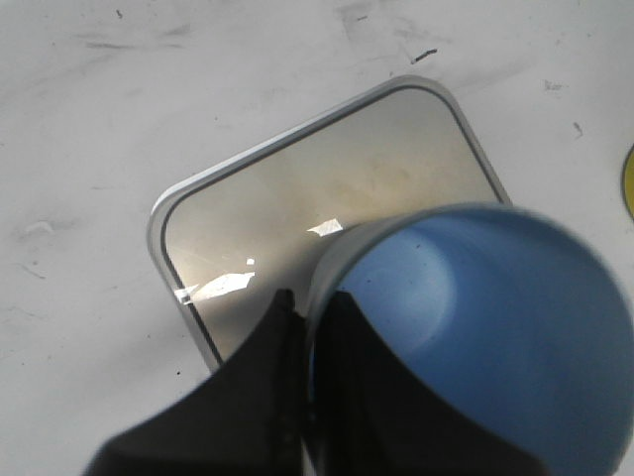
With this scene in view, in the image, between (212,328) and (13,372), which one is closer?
(212,328)

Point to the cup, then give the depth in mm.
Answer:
(485, 328), 174 mm

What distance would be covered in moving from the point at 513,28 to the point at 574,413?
7.62 inches

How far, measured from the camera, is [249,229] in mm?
196

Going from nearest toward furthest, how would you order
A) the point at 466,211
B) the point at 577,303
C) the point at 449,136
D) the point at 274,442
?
1. the point at 274,442
2. the point at 577,303
3. the point at 466,211
4. the point at 449,136

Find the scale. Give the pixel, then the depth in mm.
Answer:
(327,189), 199 mm

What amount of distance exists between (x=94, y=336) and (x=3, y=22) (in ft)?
0.512

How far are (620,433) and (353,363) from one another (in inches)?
3.78

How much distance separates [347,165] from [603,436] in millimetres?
125

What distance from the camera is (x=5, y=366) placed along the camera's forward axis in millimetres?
222

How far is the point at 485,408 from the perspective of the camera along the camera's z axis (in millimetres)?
160

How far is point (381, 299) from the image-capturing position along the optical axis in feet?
0.628

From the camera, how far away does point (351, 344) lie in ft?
0.300

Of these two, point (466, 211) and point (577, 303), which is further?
point (466, 211)

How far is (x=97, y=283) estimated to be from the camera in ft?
0.748

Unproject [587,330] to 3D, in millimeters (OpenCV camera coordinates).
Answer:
(83, 35, 151)

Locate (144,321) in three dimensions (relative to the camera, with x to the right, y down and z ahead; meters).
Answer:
(-0.081, 0.049, 0.228)

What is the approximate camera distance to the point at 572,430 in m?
0.140

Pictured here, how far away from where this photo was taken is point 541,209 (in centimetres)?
24.7
